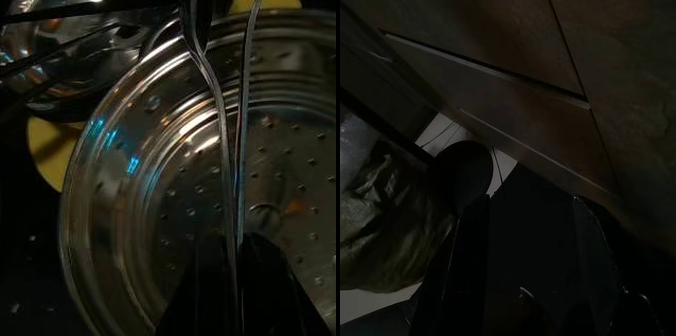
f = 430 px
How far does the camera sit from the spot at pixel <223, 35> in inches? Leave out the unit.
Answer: 10.3
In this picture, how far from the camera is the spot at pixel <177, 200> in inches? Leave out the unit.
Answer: 10.7
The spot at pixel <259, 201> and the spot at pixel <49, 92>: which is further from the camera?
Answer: spot at pixel <49, 92>
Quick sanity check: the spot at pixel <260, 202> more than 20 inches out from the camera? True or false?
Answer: false
